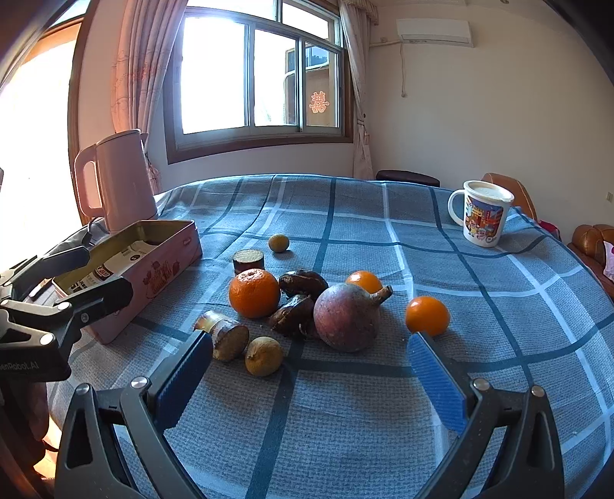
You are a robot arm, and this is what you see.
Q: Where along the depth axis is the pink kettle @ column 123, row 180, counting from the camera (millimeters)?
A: 366
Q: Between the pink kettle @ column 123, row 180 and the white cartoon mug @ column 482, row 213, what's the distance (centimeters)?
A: 69.4
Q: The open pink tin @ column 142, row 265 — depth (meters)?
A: 0.207
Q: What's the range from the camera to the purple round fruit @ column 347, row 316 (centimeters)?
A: 15.1
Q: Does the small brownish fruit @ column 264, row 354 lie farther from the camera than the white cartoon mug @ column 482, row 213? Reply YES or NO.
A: NO
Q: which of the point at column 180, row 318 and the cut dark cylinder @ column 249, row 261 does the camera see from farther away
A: cut dark cylinder @ column 249, row 261
